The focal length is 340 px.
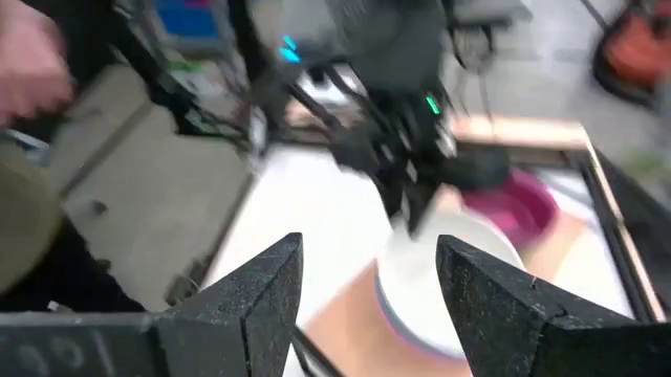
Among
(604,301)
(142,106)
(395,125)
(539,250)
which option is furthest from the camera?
(142,106)

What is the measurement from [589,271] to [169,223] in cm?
182.9

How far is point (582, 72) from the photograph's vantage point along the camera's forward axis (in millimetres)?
3020

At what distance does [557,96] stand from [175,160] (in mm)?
2993

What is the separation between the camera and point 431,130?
0.961 ft

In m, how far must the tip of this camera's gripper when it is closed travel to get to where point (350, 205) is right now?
0.620

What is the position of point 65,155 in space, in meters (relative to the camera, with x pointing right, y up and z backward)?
(-1.834, 0.233, -2.260)

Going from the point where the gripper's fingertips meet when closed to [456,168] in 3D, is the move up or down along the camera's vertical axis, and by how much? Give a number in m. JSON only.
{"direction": "up", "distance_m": 0.036}

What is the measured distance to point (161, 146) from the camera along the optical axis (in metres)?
2.273

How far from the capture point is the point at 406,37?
0.226 meters

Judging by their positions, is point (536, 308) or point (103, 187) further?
point (103, 187)

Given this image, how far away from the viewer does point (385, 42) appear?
0.233 metres

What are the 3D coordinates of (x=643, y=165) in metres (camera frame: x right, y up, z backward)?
(2.024, 0.160, -2.234)

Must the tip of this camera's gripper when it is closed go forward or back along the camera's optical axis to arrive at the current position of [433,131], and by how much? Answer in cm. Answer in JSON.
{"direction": "forward", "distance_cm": 18.6}

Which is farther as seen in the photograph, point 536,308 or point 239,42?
point 239,42

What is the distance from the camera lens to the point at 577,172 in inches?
30.83

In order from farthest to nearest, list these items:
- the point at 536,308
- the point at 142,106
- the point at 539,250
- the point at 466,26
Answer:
the point at 142,106 > the point at 466,26 > the point at 539,250 > the point at 536,308

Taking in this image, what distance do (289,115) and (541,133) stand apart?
0.667 metres

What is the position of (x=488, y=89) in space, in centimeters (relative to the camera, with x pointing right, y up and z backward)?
(129.5, 87.1, -292.9)

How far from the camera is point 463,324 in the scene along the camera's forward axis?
0.087 m

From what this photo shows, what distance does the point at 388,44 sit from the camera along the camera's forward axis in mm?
233

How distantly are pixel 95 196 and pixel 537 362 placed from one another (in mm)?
2428

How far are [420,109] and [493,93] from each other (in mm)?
2995

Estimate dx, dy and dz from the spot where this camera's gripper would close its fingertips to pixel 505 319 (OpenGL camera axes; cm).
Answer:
(2.4, -0.8, 4.0)

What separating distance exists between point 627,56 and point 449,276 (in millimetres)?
3843

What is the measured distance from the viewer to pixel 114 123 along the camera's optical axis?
248.9 cm

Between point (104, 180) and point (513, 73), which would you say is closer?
point (104, 180)
